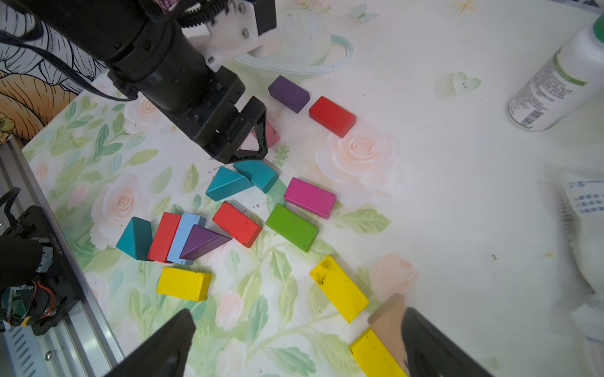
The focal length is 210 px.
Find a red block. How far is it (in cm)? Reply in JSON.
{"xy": [330, 115], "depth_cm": 28.7}
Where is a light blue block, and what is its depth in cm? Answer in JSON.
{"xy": [189, 220], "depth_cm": 27.9}
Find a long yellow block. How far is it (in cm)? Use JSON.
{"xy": [376, 362], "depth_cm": 19.6}
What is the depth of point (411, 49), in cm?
31.0
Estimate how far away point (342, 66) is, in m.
0.324
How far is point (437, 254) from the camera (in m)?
0.225
